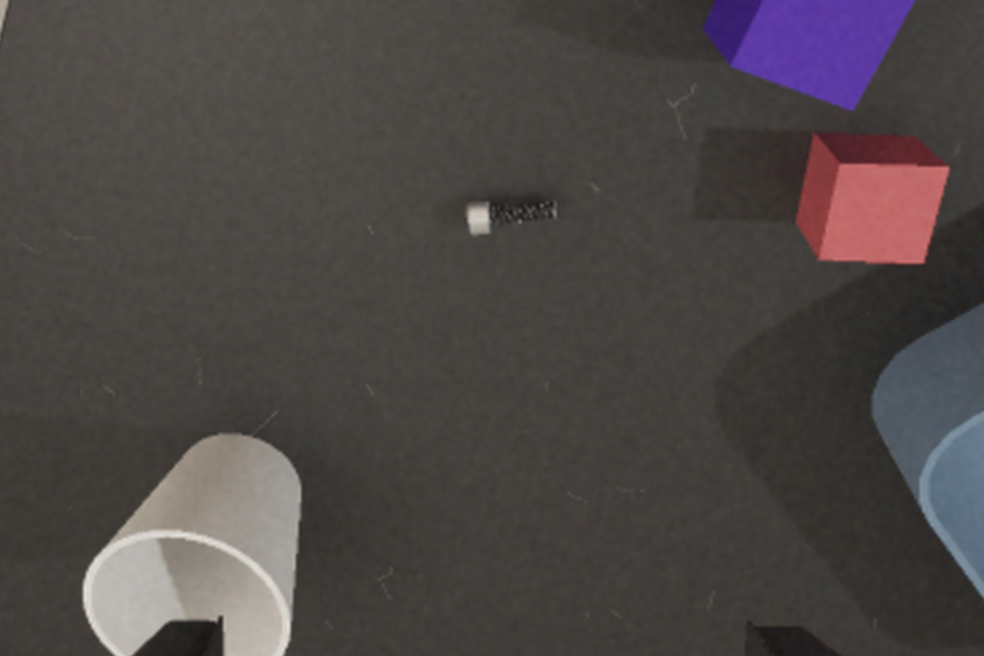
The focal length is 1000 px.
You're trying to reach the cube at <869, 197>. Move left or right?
right
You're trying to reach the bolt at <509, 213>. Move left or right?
right
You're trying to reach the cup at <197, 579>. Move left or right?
left
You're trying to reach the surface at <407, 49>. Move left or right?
left
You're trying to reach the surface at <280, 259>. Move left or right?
left
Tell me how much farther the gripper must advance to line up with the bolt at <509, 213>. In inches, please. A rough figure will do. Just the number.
10
